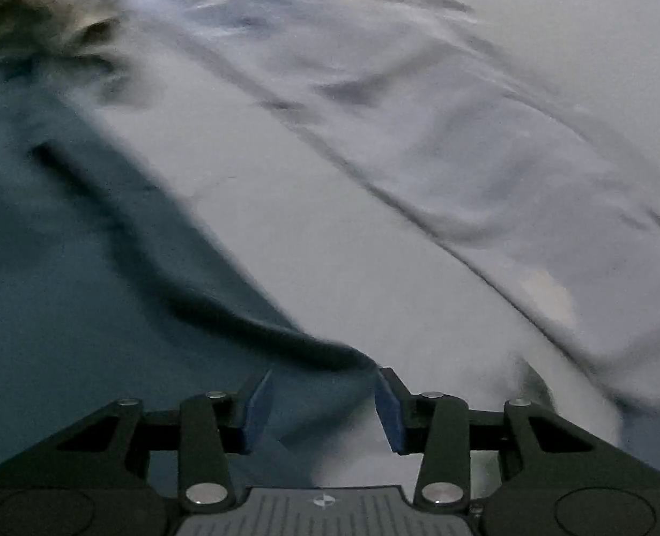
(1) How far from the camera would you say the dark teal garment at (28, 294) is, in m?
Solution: 0.209m.
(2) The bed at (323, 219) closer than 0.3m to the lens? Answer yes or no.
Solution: No.
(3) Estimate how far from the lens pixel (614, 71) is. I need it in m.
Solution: 0.832m.
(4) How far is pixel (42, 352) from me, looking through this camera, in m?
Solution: 0.195m.
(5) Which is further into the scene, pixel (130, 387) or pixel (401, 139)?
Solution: Pixel (401, 139).
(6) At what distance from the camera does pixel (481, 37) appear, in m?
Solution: 0.819m.
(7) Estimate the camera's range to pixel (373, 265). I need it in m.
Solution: 0.421m.
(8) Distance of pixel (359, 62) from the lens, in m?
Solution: 0.655m.
